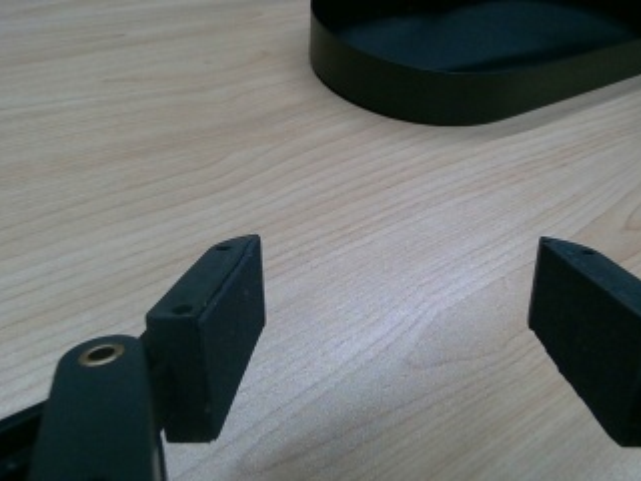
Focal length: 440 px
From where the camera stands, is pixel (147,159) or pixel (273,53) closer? Pixel (147,159).
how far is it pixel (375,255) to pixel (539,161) Approx. 11.3 cm.
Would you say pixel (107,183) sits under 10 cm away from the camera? No.
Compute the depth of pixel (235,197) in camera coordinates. Approx. 19.3 cm.
